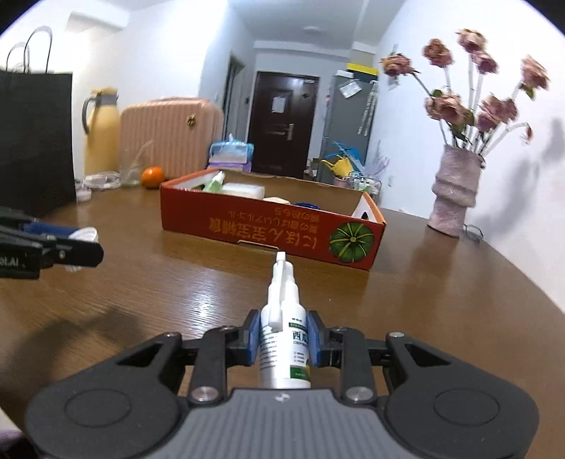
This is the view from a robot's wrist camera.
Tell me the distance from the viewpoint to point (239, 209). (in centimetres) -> 34.8
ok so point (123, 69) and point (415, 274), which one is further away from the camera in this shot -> point (123, 69)
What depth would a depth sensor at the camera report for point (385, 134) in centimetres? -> 215.2
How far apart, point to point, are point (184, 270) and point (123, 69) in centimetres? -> 367.3
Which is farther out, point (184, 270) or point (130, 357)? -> point (184, 270)
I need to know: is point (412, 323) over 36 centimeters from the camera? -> No.
